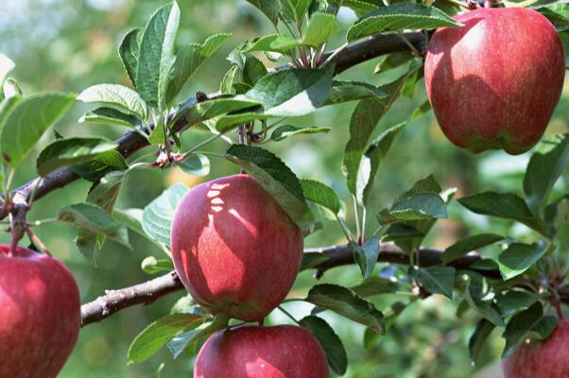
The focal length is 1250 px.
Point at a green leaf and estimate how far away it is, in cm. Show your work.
Location: (366, 128)
Edges: (348, 188), (404, 75)
Span in pixels = √((404 − 348)² + (188 − 75)²) = 126 px
Actual span ≈ 8.1 cm
Distance = focal length × actual span ÷ span in pixels = 1250 × 8.1 ÷ 126 = 80.4 cm
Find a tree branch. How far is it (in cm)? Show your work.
Location: (335, 261)
Edges: (81, 306), (474, 253)
Span in pixels = √((474 − 81)² + (306 − 253)²) = 397 px
Actual span ≈ 23.0 cm
Distance = focal length × actual span ÷ span in pixels = 1250 × 23.0 ÷ 397 = 72.4 cm
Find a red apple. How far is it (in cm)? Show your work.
Location: (494, 77)
Edges: (470, 149), (521, 8)
Span in pixels = √((521 − 470)² + (149 − 8)²) = 150 px
Actual span ≈ 8.4 cm
Distance = focal length × actual span ÷ span in pixels = 1250 × 8.4 ÷ 150 = 70.0 cm
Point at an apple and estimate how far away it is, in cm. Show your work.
Location: (234, 248)
Edges: (206, 183), (265, 316)
Span in pixels = √((265 − 206)² + (316 − 183)²) = 145 px
Actual span ≈ 7.6 cm
Distance = focal length × actual span ÷ span in pixels = 1250 × 7.6 ÷ 145 = 65.5 cm
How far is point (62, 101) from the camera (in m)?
0.548
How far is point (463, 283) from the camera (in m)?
0.768
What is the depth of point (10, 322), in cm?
56.0
